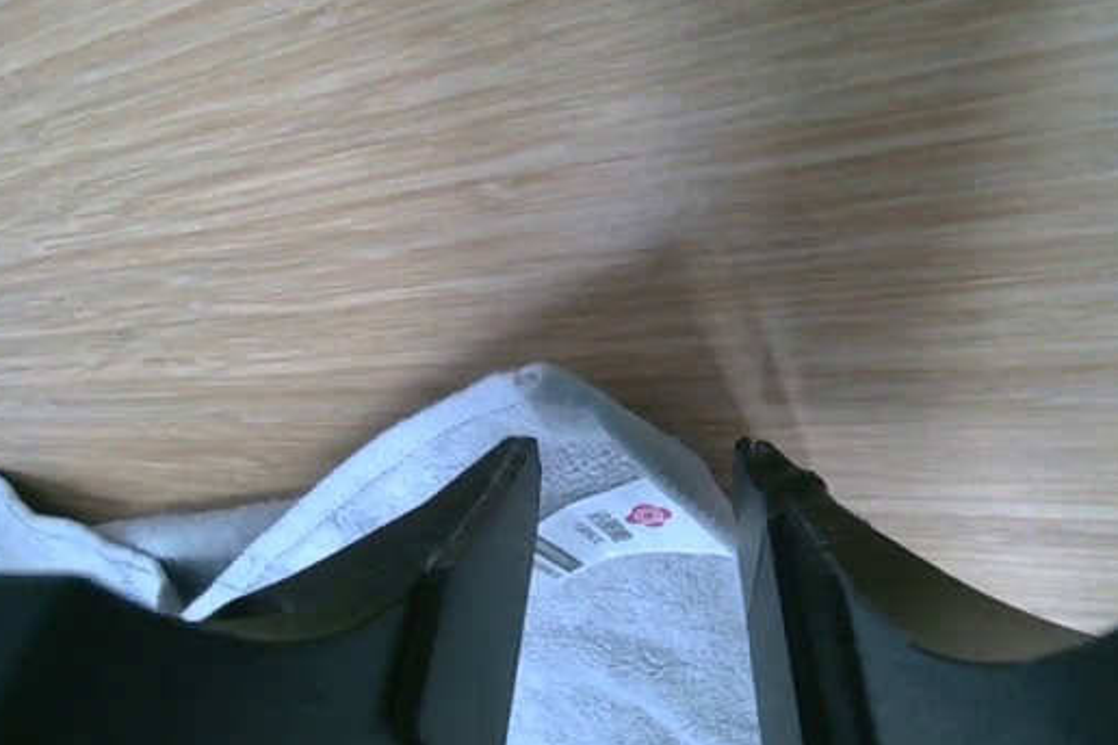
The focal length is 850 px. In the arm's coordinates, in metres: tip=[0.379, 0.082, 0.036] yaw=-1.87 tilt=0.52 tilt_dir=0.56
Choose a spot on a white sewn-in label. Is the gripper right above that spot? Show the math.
White sewn-in label: pixel (625, 520)
Spot straight below the gripper: (648, 433)
Error right in the picture ≈ -0.006 m
Error up in the picture ≈ -0.027 m
Picture right, in the arm's axes = (cos(yaw), sin(yaw)) = (cos(-1.87), sin(-1.87)) = (-0.295, -0.956)
Picture up, in the arm's axes = (-sin(yaw), cos(yaw)) = (0.956, -0.295)
Move = error right × picture right + error up × picture up = -0.006 × (-0.295, -0.956) + (-0.027) × (0.956, -0.295) = (-0.024, 0.014) m
Target = tip + move = (0.379, 0.082) + (-0.024, 0.014) = (0.355, 0.096) m
Distance to move = √((-0.024)² + 0.014²) = 0.028 m
Lined up (within 0.02 m)? 0.028 ≥ 0.02, so no
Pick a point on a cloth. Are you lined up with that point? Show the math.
Cloth: pixel (633, 715)
Spot straight below the gripper: (648, 433)
Error right in the picture ≈ -0.008 m
Error up in the picture ≈ -0.102 m
Picture right, in the arm's axes = (cos(yaw), sin(yaw)) = (cos(-1.87), sin(-1.87)) = (-0.295, -0.956)
Picture up, in the arm's axes = (-sin(yaw), cos(yaw)) = (0.956, -0.295)
Move = error right × picture right + error up × picture up = -0.008 × (-0.295, -0.956) + (-0.102) × (0.956, -0.295) = (-0.095, 0.038) m
Target = tip + move = (0.379, 0.082) + (-0.095, 0.038) = (0.284, 0.120) m
Distance to move = √((-0.095)² + 0.038²) = 0.102 m
Lined up (within 0.02 m)? 0.102 ≥ 0.02, so no
